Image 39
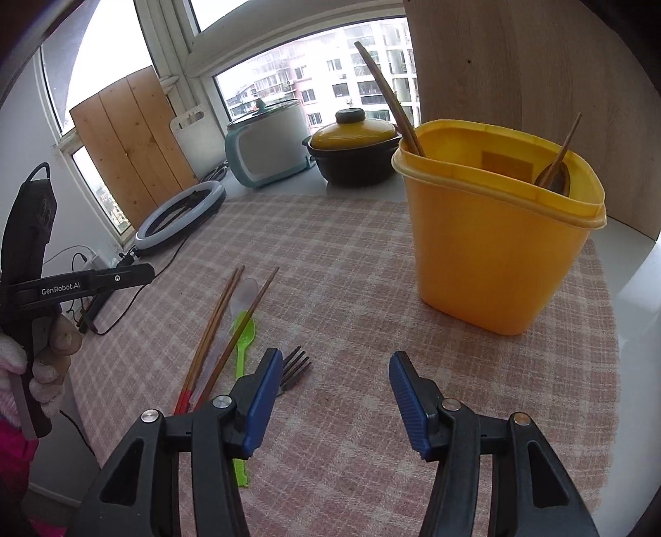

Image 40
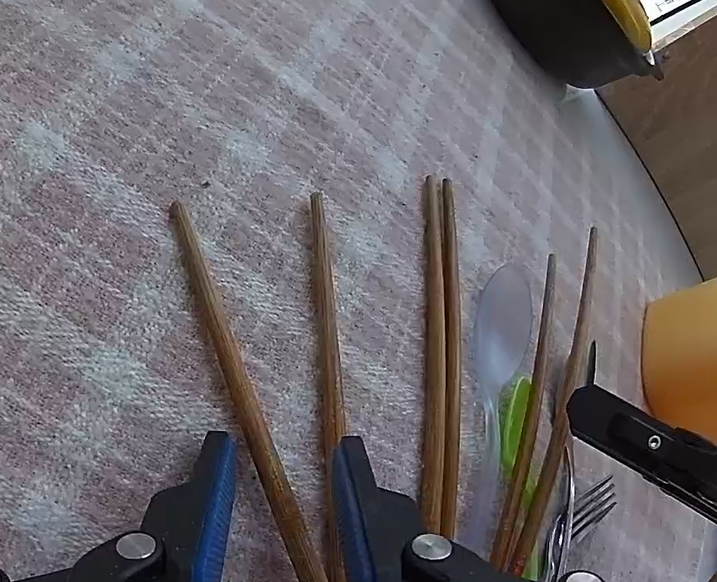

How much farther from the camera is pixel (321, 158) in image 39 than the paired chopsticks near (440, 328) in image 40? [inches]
7.3 in.

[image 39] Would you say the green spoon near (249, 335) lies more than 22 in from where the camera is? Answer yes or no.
No.

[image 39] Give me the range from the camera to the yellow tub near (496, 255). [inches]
5.1 in.

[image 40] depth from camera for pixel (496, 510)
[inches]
7.2 in.

